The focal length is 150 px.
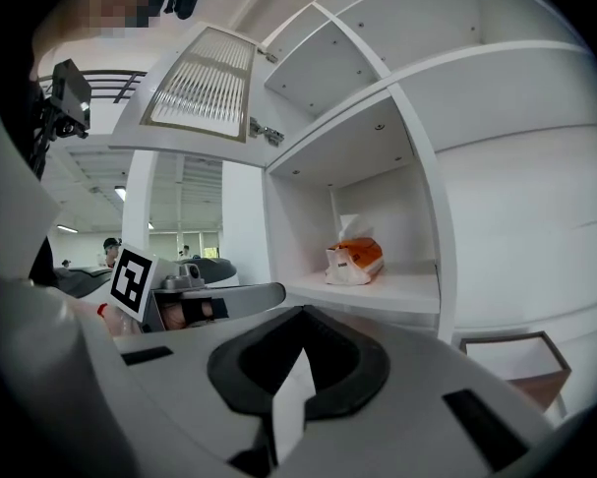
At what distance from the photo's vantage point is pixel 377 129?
17.5cm

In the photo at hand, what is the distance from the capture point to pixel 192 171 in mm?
2082

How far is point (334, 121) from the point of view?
0.566 feet

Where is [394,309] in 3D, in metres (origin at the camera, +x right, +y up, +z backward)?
(0.102, -0.076, -0.134)

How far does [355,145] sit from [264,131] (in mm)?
220

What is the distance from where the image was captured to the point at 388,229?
13.58 inches

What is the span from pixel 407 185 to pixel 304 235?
28.3cm

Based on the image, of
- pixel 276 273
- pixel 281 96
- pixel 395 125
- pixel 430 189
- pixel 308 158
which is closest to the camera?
pixel 430 189

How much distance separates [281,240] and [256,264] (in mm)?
642

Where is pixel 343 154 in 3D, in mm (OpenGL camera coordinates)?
(85, 158, -248)

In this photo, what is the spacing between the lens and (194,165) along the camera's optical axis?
195.1 cm

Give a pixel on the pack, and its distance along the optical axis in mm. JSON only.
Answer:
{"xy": [353, 262], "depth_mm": 211}

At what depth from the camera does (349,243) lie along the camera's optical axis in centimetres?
22.5

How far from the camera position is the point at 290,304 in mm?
308

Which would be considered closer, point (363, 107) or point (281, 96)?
point (363, 107)

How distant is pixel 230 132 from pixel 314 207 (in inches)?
10.40

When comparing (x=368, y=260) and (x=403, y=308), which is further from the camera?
(x=368, y=260)

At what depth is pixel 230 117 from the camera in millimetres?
253
